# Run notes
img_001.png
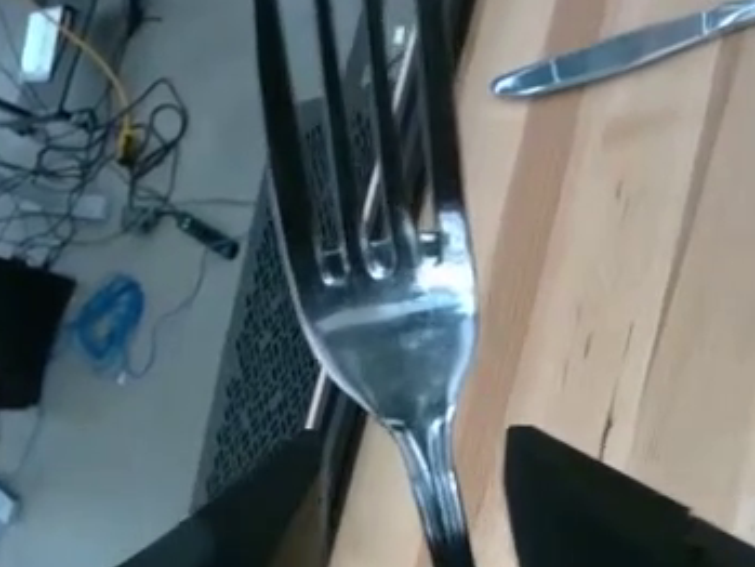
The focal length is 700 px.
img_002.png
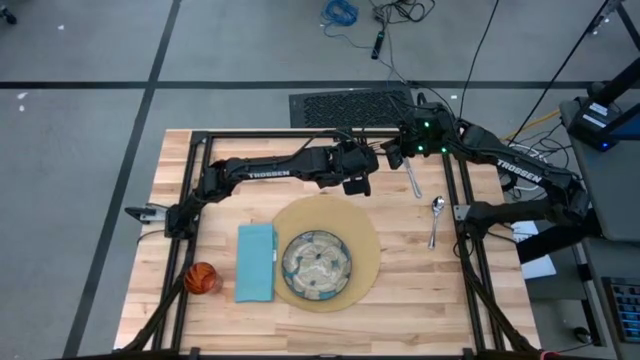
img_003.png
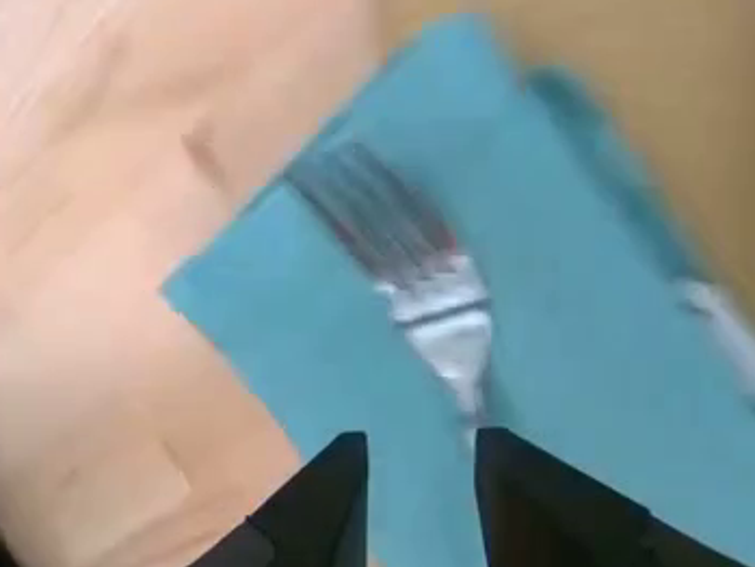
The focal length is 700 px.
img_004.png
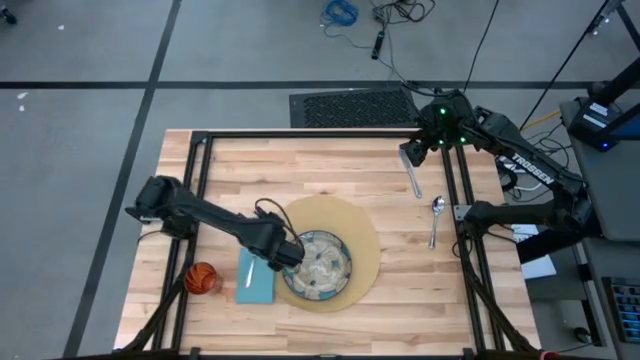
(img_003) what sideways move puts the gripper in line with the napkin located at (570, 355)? The side offset from the fingertips to the napkin located at (570, 355) works out to 4.3 centimetres to the right.
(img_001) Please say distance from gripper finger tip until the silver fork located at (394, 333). The distance from the fingertips to the silver fork located at (394, 333) is 2.1 centimetres.
